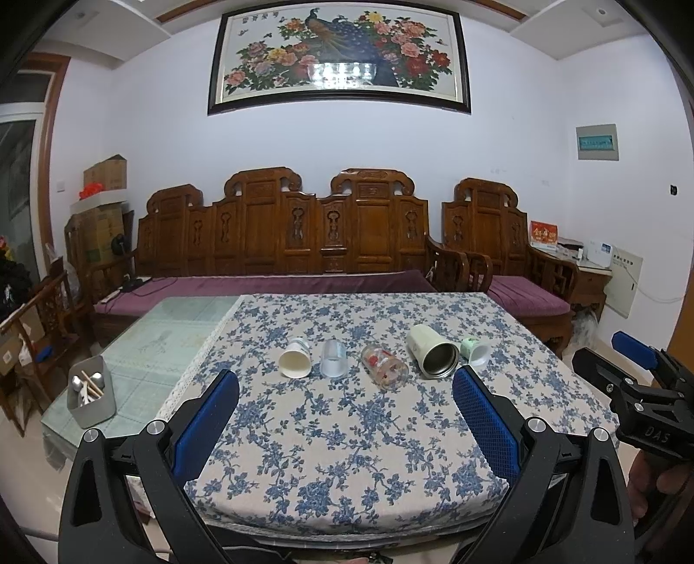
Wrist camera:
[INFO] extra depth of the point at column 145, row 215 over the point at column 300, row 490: 1.28 metres
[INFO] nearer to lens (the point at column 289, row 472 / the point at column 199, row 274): the point at column 289, row 472
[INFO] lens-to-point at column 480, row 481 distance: 0.30 metres
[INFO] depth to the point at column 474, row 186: 1.56 metres
